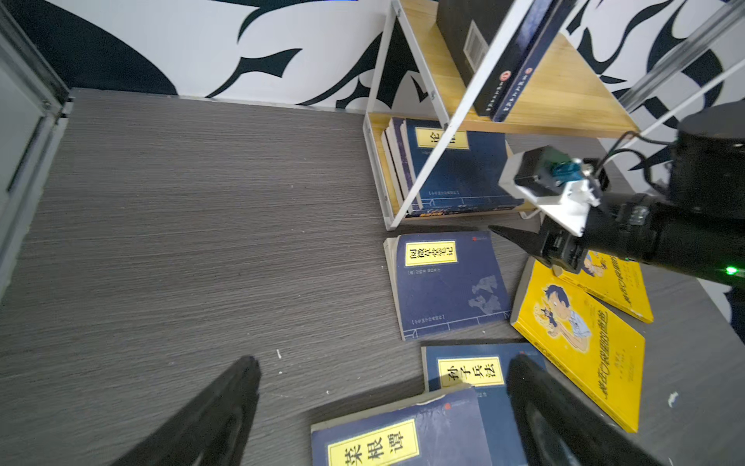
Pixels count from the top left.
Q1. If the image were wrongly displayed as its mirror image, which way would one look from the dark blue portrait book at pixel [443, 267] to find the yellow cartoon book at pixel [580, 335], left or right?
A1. Left.

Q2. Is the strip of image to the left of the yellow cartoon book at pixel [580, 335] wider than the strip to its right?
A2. Yes.

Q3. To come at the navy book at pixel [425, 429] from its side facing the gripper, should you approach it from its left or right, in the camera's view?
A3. Left.

